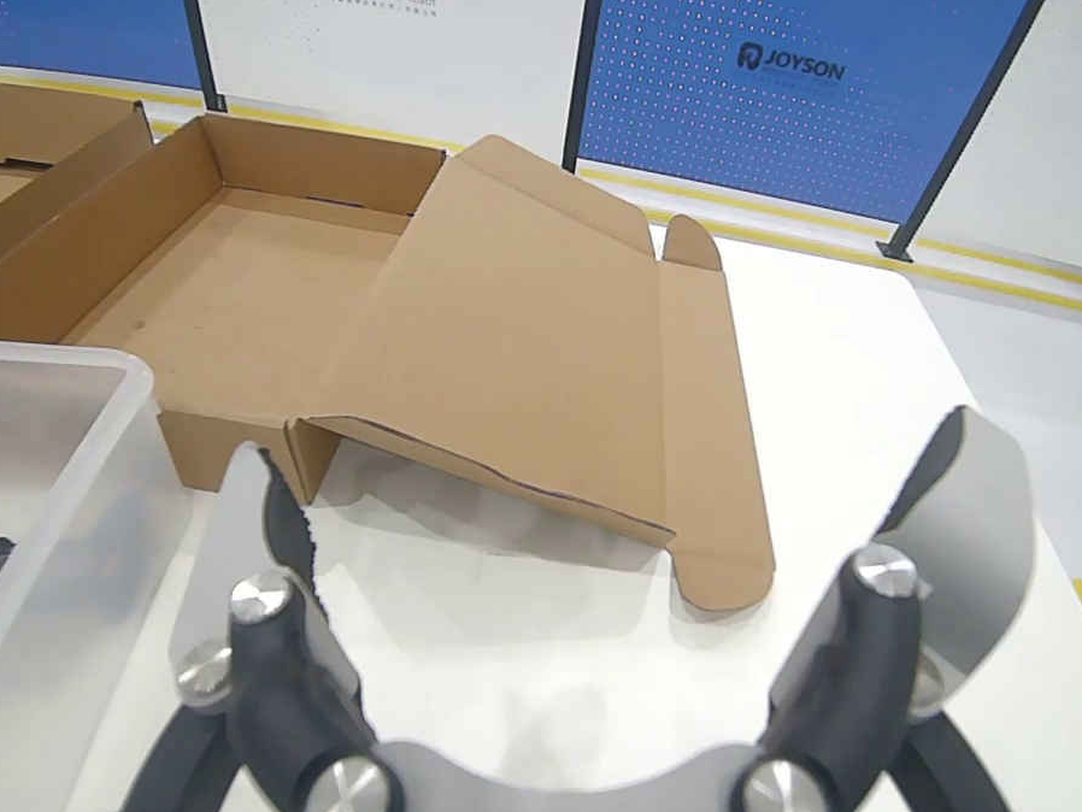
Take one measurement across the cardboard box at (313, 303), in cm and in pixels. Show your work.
Physical size ≈ 48.2 cm
Edge pixels: (30, 236), (746, 407)
Size in the image = √((746 − 30)² + (407 − 236)²) = 736 px
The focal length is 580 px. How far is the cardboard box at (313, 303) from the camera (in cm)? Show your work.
Distance = focal length × physical size / size in the image = 580 × 48.2 / 736 = 38.0 cm
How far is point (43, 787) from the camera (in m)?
0.196
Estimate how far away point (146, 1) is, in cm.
208.7
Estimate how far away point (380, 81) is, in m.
2.258
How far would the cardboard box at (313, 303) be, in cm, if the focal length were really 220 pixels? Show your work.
Distance = focal length × physical size / size in the image = 220 × 48.2 / 736 = 14.4 cm
